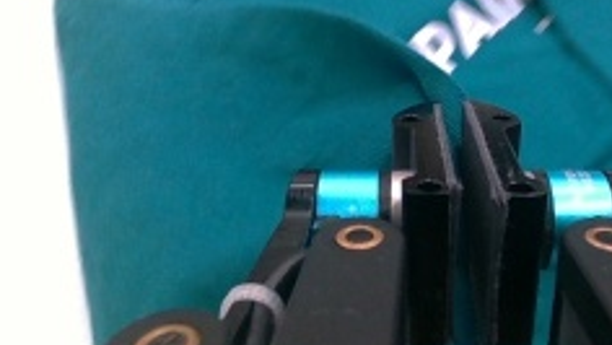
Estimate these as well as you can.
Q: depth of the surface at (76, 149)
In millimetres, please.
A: 244mm
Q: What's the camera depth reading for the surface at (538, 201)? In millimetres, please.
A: 80mm
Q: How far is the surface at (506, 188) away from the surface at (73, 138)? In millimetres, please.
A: 207mm
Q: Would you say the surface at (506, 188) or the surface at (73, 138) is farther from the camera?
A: the surface at (73, 138)
